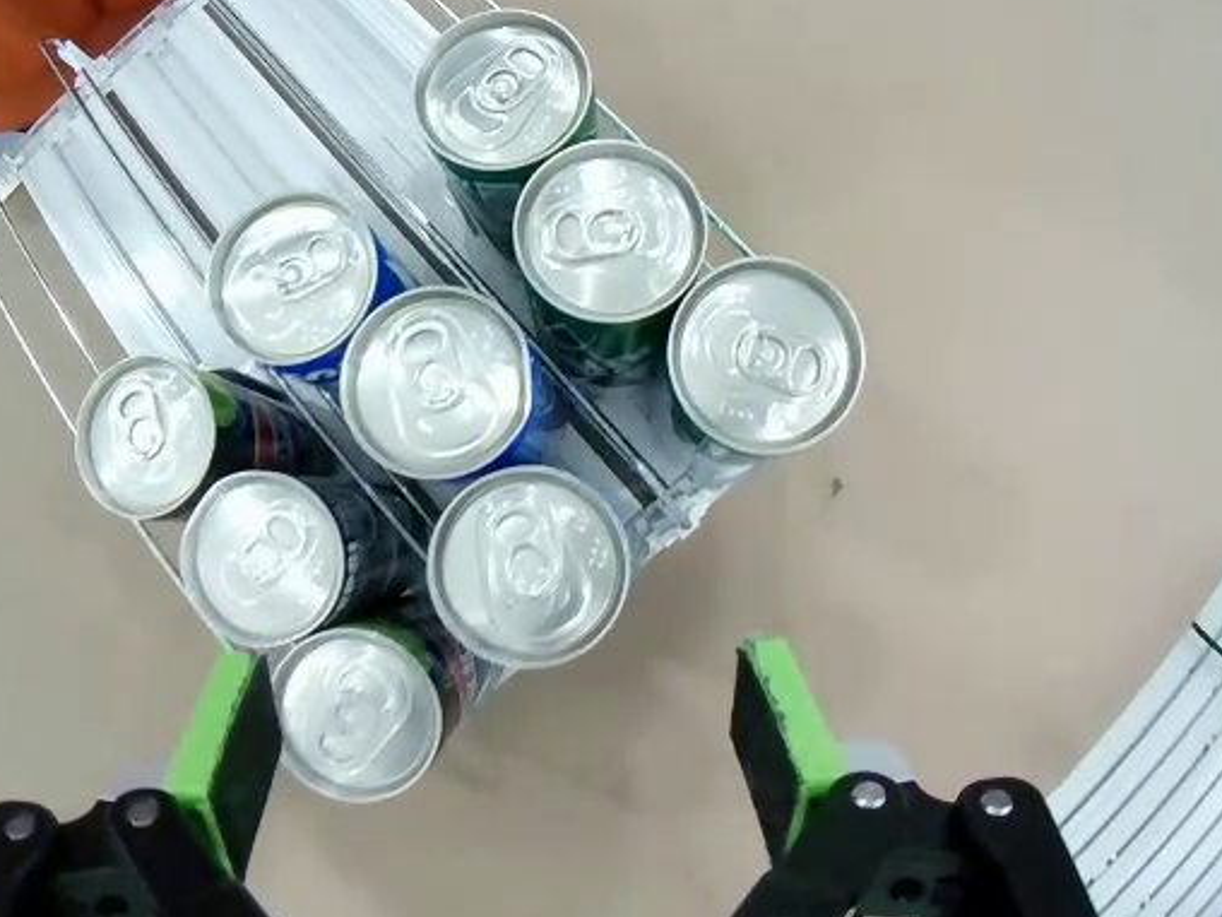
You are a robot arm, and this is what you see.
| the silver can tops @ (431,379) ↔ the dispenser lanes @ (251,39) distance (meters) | 0.271 |
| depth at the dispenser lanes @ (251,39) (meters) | 0.402 |
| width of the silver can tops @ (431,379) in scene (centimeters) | 5.2 |
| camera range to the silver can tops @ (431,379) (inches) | 8.9 |
